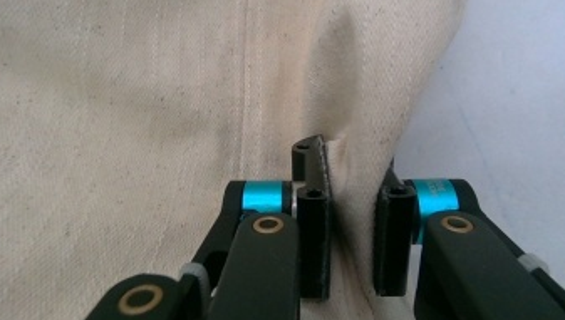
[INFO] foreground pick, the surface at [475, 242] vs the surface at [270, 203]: surface at [475, 242]
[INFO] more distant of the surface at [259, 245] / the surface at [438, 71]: surface at [438, 71]
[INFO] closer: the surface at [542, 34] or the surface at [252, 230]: surface at [252, 230]
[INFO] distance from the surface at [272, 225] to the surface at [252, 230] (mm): 5
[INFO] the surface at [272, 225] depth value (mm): 75
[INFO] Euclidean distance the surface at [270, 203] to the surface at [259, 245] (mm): 22
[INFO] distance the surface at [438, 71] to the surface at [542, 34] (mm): 39
